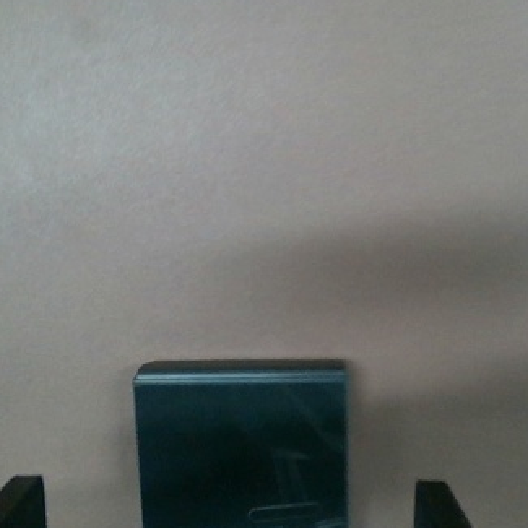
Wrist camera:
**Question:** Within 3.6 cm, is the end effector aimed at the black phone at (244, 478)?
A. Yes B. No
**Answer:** A.

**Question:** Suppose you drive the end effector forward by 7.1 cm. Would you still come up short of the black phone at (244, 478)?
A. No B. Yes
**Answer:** A.

